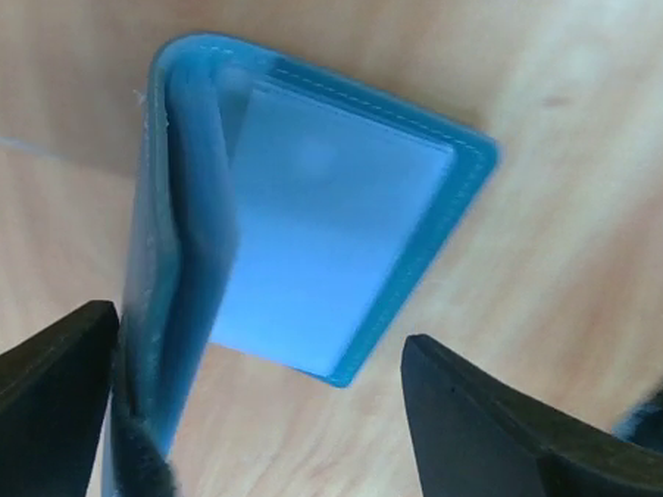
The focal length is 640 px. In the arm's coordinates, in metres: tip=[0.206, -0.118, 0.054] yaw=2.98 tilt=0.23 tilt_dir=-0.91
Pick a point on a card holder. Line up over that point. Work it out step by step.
Card holder: at (309, 180)
Spot straight below the gripper: (284, 227)
Gap right in the picture ≈ 0.005 m
Gap up in the picture ≈ 0.017 m
Picture right, in the arm's axes = (cos(yaw), sin(yaw)) = (cos(2.98), sin(2.98)) = (-0.987, 0.161)
Picture up, in the arm's axes = (-sin(yaw), cos(yaw)) = (-0.161, -0.987)
Move = gap right × picture right + gap up × picture up = 0.005 × (-0.987, 0.161) + 0.017 × (-0.161, -0.987) = (-0.008, -0.016) m
Target = tip + move = (0.206, -0.118) + (-0.008, -0.016) = (0.198, -0.134) m
Distance to move = √((-0.008)² + (-0.016)²) = 0.018 m
Lined up before the move (within 0.02 m)? 0.018 < 0.02, so yes
